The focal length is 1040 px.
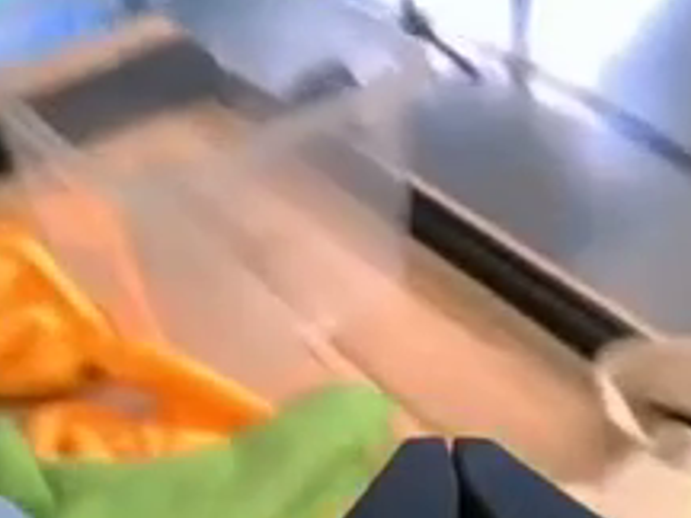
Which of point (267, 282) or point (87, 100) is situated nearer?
point (267, 282)

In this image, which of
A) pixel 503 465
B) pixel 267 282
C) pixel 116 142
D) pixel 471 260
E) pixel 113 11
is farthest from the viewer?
pixel 116 142

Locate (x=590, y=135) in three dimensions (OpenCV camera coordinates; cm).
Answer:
(58.3, -29.0, 246.9)

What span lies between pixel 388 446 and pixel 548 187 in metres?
1.93

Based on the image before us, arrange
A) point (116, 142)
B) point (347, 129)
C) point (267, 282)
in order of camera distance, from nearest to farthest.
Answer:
point (347, 129) < point (267, 282) < point (116, 142)

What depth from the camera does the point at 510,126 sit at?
2546 millimetres

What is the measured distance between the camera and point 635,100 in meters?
2.59

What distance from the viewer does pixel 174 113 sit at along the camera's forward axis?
813 millimetres

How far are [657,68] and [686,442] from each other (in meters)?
2.46

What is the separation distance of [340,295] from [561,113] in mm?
2109

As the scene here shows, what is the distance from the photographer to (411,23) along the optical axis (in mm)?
3051

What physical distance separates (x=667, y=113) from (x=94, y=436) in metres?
2.26

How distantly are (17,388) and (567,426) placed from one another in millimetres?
283

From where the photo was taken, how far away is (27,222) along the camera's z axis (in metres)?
0.70

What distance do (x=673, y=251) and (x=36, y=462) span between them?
1.82 meters

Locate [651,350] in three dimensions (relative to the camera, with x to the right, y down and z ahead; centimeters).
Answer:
(14.6, 4.4, 48.9)

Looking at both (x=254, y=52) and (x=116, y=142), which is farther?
(x=116, y=142)

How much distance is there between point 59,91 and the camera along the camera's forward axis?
83.5 cm

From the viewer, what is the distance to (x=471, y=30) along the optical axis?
9.779ft

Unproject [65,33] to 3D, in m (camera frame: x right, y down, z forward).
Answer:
(-0.171, -0.137, 0.643)

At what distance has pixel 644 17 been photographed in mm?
2954

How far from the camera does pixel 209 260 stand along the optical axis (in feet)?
1.64
